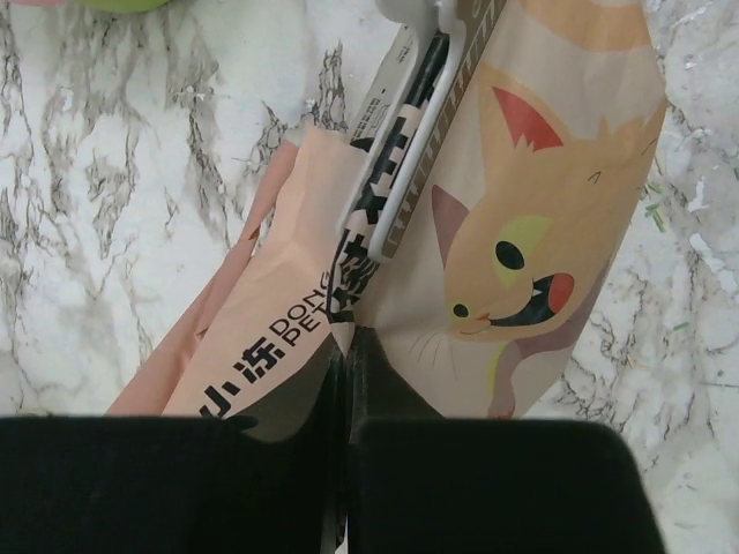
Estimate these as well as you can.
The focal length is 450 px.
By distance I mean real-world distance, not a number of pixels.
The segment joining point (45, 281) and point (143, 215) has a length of 105 millimeters.
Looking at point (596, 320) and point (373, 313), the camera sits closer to point (373, 313).
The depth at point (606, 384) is 248 millimeters.
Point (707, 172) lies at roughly 223 millimeters from the camera.
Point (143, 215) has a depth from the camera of 309 millimeters.
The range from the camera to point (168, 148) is 298 millimeters.
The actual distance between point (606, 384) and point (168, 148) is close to 306 millimeters.
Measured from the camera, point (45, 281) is 339 millimeters away.
